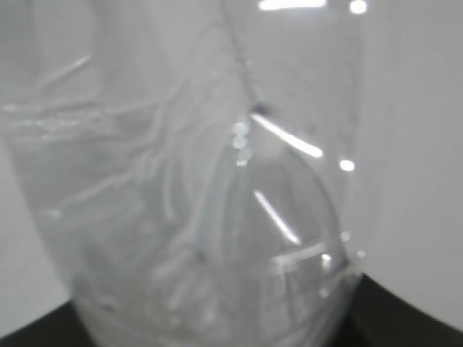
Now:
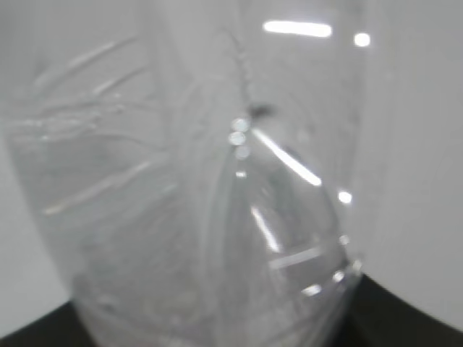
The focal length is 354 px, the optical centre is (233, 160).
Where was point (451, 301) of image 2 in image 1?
out of view
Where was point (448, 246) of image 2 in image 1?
out of view
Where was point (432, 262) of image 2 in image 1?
out of view
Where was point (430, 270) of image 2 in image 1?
out of view
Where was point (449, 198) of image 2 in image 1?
out of view
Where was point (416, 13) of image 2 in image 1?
out of view
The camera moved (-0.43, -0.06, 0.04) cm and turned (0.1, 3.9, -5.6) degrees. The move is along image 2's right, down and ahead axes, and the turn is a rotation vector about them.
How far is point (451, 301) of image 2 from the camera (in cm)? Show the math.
Same point in image 1: out of view, so can't triangulate
Depth ≈ 29.5 cm
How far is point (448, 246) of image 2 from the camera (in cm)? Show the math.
Same point in image 1: out of view, so can't triangulate
Depth ≈ 31.0 cm
